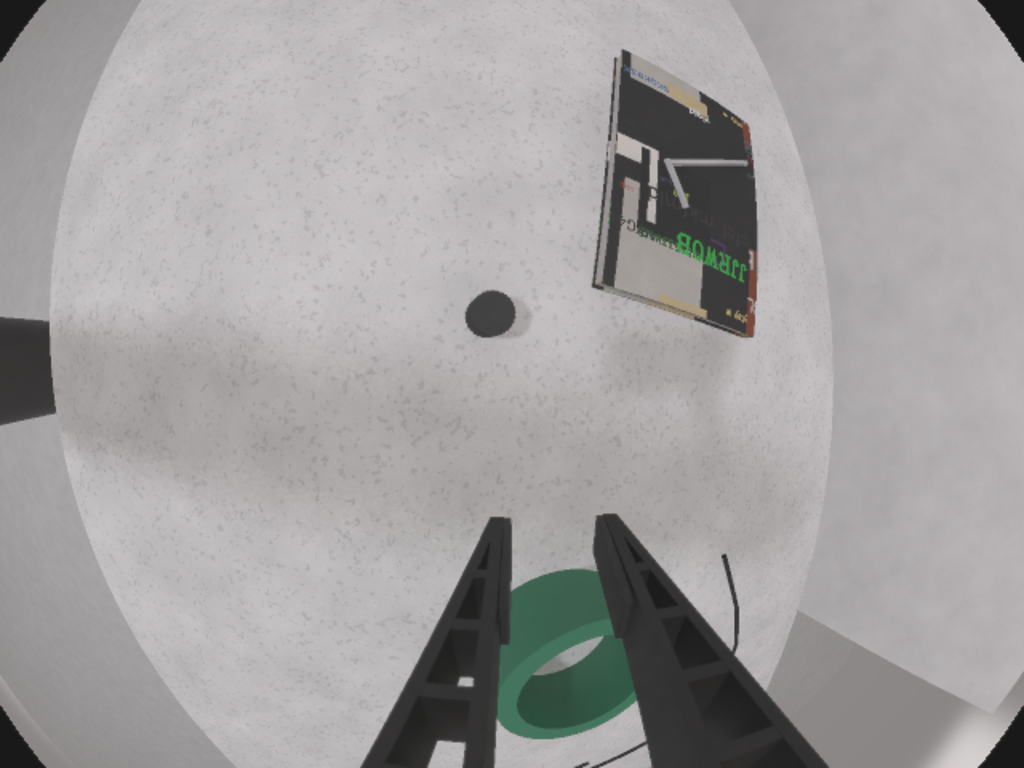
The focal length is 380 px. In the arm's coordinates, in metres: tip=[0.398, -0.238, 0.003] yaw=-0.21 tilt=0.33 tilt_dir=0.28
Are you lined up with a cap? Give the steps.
Cap: at (490, 314)
Going straight down, the gripper lands at: (501, 474)
Error right in the image ≈ -0.007 m
Error up in the image ≈ 0.073 m
Image right, in the arm's axes = (cos(yaw), sin(yaw)) = (cos(-0.21), sin(-0.21)) = (0.978, -0.208)
Image up, in the arm's axes = (-sin(yaw), cos(yaw)) = (0.208, 0.978)
Move = error right × image right + error up × image up = -0.007 × (0.978, -0.208) + 0.073 × (0.208, 0.978) = (0.008, 0.073) m
Target = tip + move = (0.398, -0.238) + (0.008, 0.073) = (0.406, -0.165) m
Distance to move = √(0.008² + 0.073²) = 0.073 m
Lined up (within 0.02 m)? 0.073 ≥ 0.02, so no
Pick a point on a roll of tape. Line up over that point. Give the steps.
Roll of tape: at (546, 632)
Going straight down, the gripper lands at: (501, 474)
Error right in the image ≈ 0.009 m
Error up in the image ≈ -0.067 m
Image right, in the arm's axes = (cos(yaw), sin(yaw)) = (cos(-0.21), sin(-0.21)) = (0.978, -0.208)
Image up, in the arm's axes = (-sin(yaw), cos(yaw)) = (0.208, 0.978)
Move = error right × image right + error up × image up = 0.009 × (0.978, -0.208) + (-0.067) × (0.208, 0.978) = (-0.005, -0.067) m
Target = tip + move = (0.398, -0.238) + (-0.005, -0.067) = (0.393, -0.305) m
Distance to move = √((-0.005)² + (-0.067)²) = 0.067 m
Lined up to begin with (within 0.02 m)? 0.067 ≥ 0.02, so no
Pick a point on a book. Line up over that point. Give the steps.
Book: at (650, 213)
Going straight down, the gripper lands at: (501, 474)
Error right in the image ≈ 0.080 m
Error up in the image ≈ 0.132 m
Image right, in the arm's axes = (cos(yaw), sin(yaw)) = (cos(-0.21), sin(-0.21)) = (0.978, -0.208)
Image up, in the arm's axes = (-sin(yaw), cos(yaw)) = (0.208, 0.978)
Move = error right × image right + error up × image up = 0.080 × (0.978, -0.208) + 0.132 × (0.208, 0.978) = (0.106, 0.112) m
Target = tip + move = (0.398, -0.238) + (0.106, 0.112) = (0.504, -0.126) m
Distance to move = √(0.106² + 0.112²) = 0.154 m
Lined up to begin with (within 0.02 m)? 0.154 ≥ 0.02, so no
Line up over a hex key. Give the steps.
Hex key: at (676, 181)
Going straight down, the gripper lands at: (501, 474)
Error right in the image ≈ 0.099 m
Error up in the image ≈ 0.155 m
Image right, in the arm's axes = (cos(yaw), sin(yaw)) = (cos(-0.21), sin(-0.21)) = (0.978, -0.208)
Image up, in the arm's axes = (-sin(yaw), cos(yaw)) = (0.208, 0.978)
Move = error right × image right + error up × image up = 0.099 × (0.978, -0.208) + 0.155 × (0.208, 0.978) = (0.129, 0.131) m
Target = tip + move = (0.398, -0.238) + (0.129, 0.131) = (0.527, -0.107) m
Distance to move = √(0.129² + 0.131²) = 0.184 m
Lined up to begin with (within 0.02 m)? 0.184 ≥ 0.02, so no
